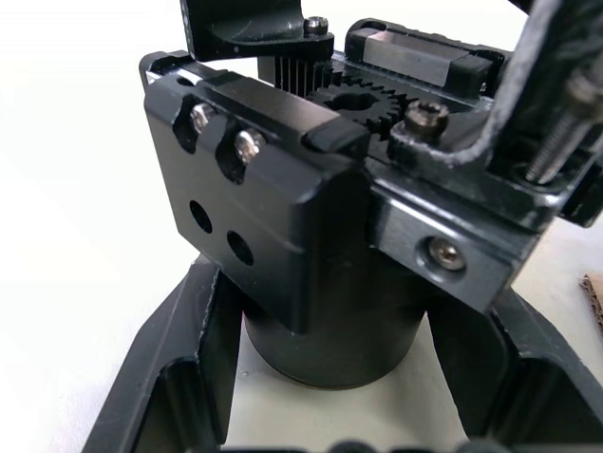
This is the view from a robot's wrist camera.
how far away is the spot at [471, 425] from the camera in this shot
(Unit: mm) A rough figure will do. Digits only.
71

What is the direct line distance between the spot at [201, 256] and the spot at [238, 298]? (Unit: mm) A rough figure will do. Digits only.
13

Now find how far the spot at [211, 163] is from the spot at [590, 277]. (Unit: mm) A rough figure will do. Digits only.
120

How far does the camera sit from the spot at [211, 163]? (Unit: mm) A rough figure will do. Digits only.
56

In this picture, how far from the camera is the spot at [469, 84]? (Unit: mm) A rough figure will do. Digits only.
64

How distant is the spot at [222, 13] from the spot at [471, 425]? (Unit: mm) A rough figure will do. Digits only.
90

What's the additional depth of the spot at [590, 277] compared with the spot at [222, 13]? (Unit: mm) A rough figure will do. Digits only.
45

